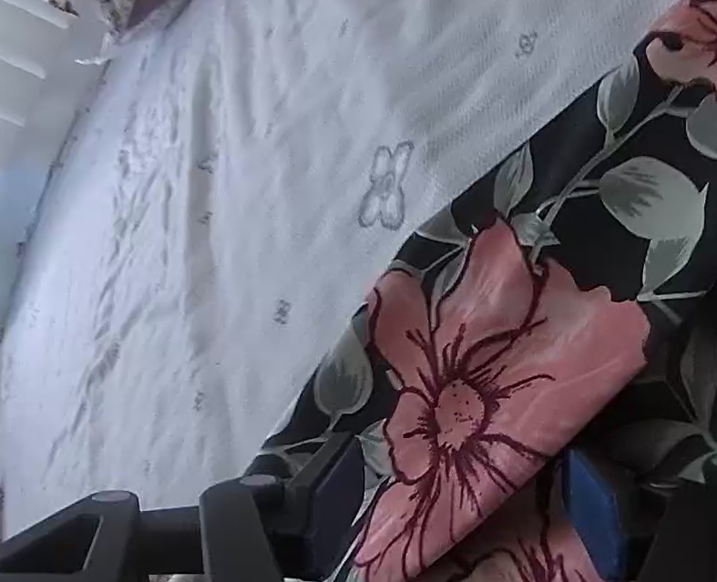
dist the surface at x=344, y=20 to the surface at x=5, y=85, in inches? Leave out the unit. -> 52.7
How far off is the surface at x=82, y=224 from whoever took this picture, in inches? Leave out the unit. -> 37.9
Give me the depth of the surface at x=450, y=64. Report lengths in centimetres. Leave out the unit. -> 28.5
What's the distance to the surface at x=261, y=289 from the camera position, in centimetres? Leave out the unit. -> 35.8
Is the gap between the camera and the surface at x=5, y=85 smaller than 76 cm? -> no
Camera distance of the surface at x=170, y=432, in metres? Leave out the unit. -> 0.400
